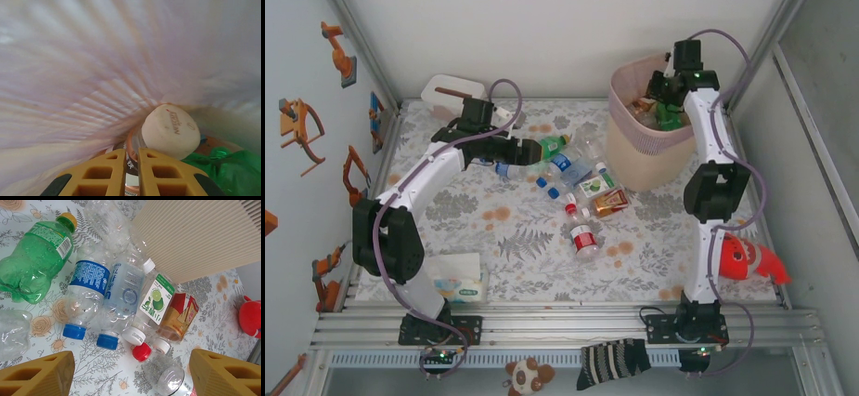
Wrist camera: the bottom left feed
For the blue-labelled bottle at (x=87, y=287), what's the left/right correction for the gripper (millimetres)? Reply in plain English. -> Relative to the jaws, the side-to-side position of the blue-labelled bottle at (x=87, y=287) is 61 millimetres left.
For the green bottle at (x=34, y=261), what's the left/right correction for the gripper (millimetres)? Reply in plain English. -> Relative to the jaws, the side-to-side position of the green bottle at (x=34, y=261) is 115 millimetres left.
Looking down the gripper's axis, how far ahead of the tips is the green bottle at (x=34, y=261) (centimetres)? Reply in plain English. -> Counting only the direction the gripper points, the green bottle at (x=34, y=261) is ahead of the jaw tips by 11.9 centimetres.
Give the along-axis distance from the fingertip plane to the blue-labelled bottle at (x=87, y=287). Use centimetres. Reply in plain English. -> Only counting the approach direction, the blue-labelled bottle at (x=87, y=287) is forward of the fingertip plane by 14.2 centimetres.
